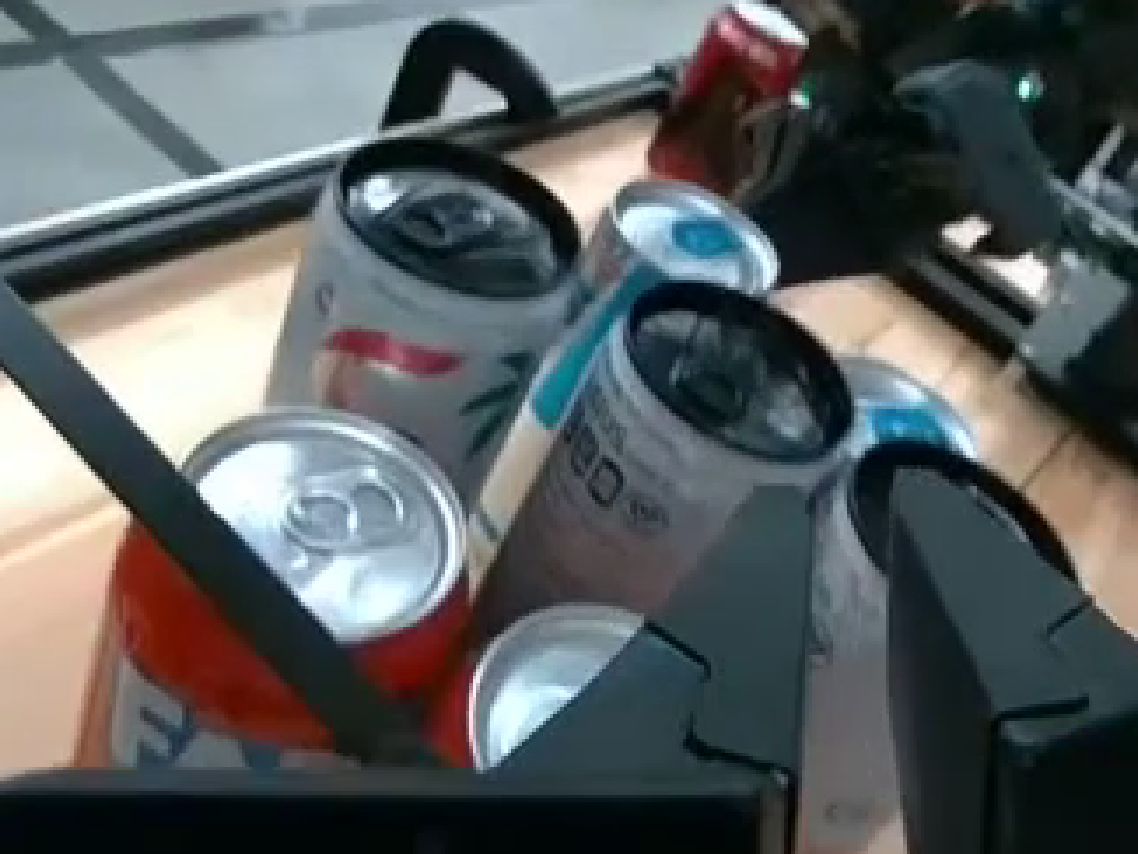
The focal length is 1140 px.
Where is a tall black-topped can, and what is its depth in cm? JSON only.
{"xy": [428, 313], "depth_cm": 23.2}
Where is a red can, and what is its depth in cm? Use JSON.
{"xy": [740, 75], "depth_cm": 66.5}
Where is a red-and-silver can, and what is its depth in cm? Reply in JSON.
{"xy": [320, 484], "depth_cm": 21.1}
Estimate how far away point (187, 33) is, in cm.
224.7
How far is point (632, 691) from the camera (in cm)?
6.6
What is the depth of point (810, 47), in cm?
38.7
